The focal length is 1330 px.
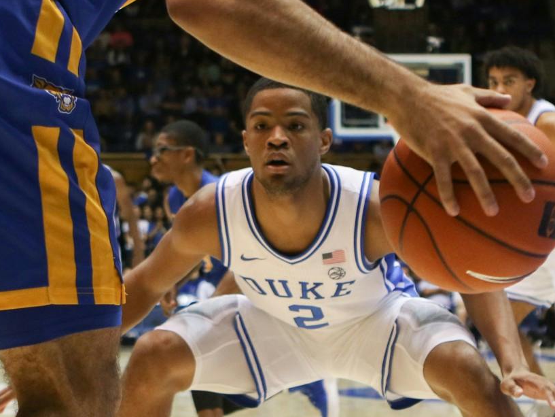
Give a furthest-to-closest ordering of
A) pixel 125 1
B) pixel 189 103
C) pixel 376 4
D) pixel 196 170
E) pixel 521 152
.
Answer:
pixel 189 103
pixel 376 4
pixel 196 170
pixel 125 1
pixel 521 152

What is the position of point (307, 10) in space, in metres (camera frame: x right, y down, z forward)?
(0.04, -0.27, 1.85)

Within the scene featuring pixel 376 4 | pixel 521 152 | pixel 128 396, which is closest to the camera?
pixel 521 152

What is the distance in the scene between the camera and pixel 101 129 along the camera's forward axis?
22634 millimetres

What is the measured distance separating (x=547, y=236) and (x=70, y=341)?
0.79 m

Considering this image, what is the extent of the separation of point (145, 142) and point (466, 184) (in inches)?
769

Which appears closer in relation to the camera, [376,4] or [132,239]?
[132,239]

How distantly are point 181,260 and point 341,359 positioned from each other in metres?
0.57

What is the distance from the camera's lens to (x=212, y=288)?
7913 millimetres

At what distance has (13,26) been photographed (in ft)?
6.31

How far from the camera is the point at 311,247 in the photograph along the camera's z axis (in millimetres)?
3819

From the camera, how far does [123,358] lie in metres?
14.7

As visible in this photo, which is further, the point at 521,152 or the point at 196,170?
the point at 196,170

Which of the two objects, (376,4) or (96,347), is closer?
(96,347)

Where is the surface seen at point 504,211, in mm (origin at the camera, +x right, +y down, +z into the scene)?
(343, 5, 2029)

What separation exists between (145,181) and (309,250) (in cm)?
1535

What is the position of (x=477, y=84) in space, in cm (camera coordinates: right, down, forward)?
(339, -210, 2280)

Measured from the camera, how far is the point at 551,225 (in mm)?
2160

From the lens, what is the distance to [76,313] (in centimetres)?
190

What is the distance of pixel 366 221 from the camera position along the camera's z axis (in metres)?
3.85

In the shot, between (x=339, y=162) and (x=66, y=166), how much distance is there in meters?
19.5

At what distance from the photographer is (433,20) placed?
85.4 feet

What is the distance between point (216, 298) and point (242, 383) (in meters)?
0.36
